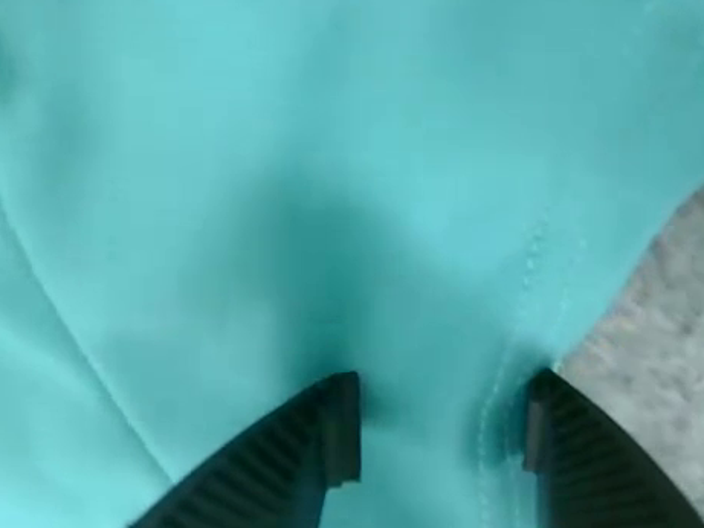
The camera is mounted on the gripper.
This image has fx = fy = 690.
**Question:** Give me the range from the camera to the point at column 435, row 29.
**Answer:** 97 millimeters

**Question:** Give the range difference of the point at column 90, row 525 relative to the point at column 184, row 28.
**Answer:** 34 millimeters

**Question:** What distance is the point at column 255, row 452 from the camera at?
**Answer:** 105 millimeters

**Question:** how far away is the point at column 90, row 159 from the camera in this shot
**Answer:** 107 millimeters

**Question:** Range to the point at column 304, row 174?
**Answer:** 107 millimeters

**Question:** what is distance of the point at column 610, row 8 to the camera
**Answer:** 94 millimeters

**Question:** Estimate how far the point at column 610, row 8 lies from the point at column 304, row 174 in the physical scene.
**Answer:** 49 millimeters

